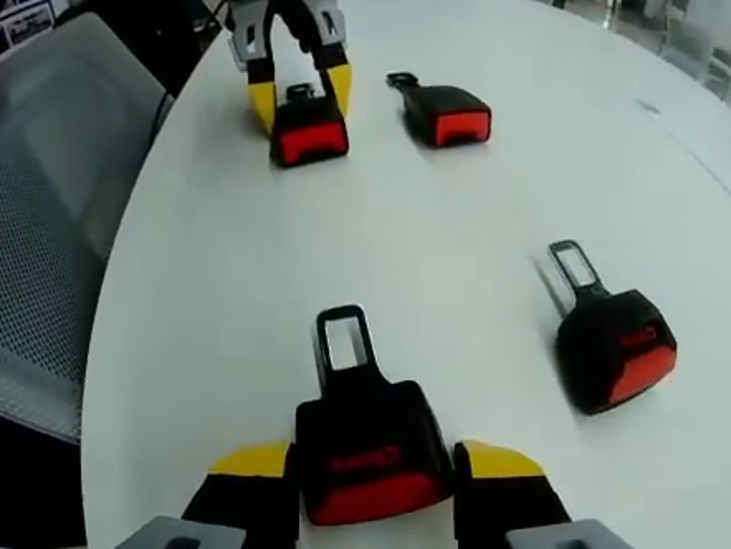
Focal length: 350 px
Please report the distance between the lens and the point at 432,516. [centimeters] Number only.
11

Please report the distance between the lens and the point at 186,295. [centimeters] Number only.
18

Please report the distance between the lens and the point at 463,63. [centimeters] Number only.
38

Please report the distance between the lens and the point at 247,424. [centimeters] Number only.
14

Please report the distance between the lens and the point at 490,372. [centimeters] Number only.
14

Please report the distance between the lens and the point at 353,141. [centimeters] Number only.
26

